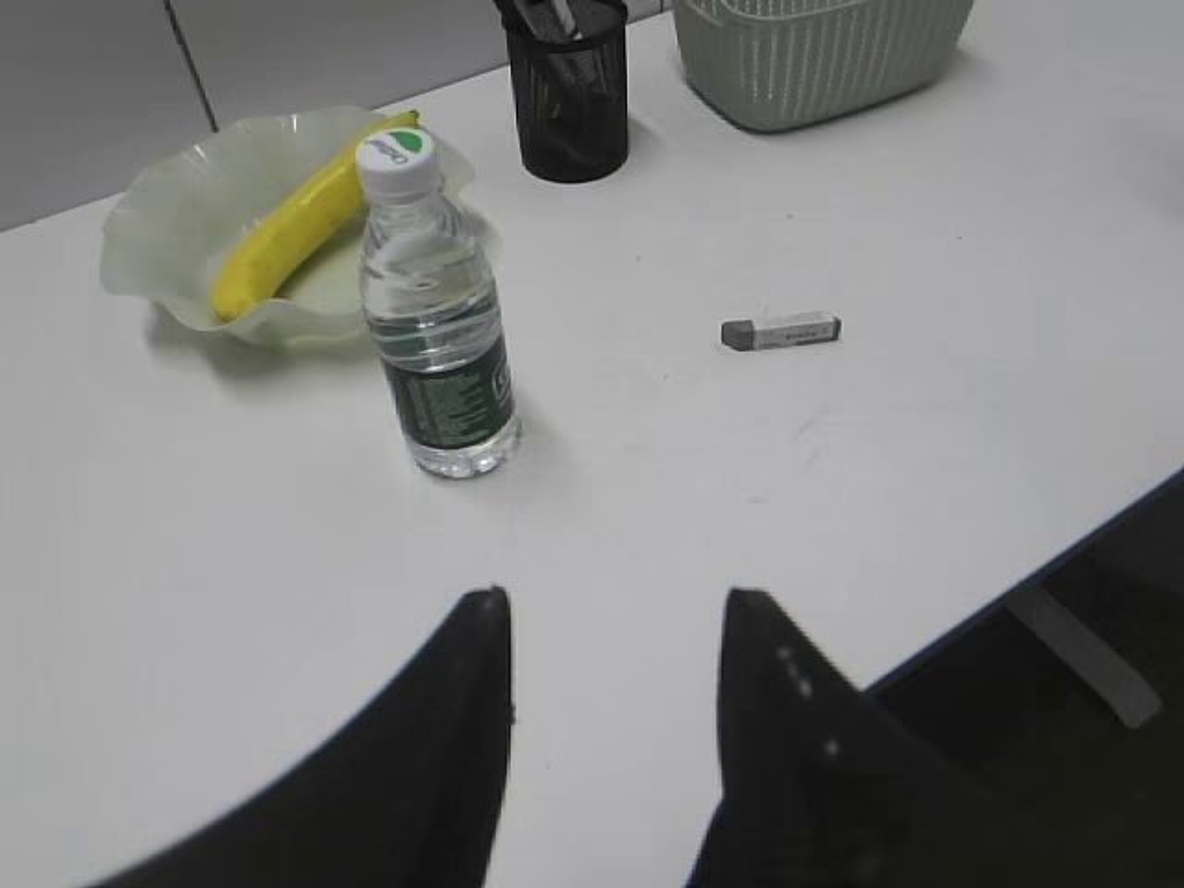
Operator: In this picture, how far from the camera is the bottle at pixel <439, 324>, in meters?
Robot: 0.380
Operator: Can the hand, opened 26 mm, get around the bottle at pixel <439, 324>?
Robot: nope
